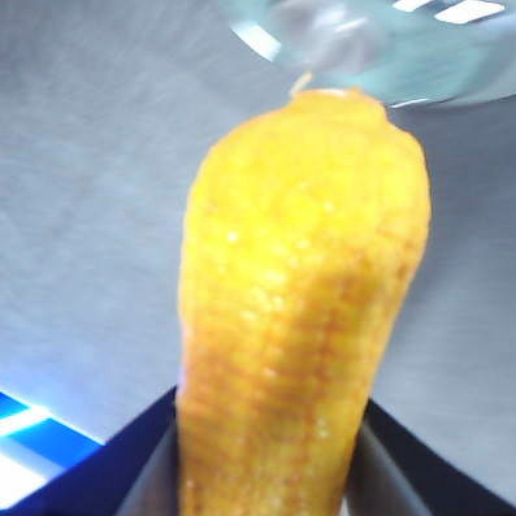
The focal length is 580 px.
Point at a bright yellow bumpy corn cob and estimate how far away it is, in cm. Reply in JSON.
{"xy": [307, 219], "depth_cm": 8.7}
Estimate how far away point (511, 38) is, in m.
0.191
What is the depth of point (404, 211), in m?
0.092
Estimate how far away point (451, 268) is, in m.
0.301
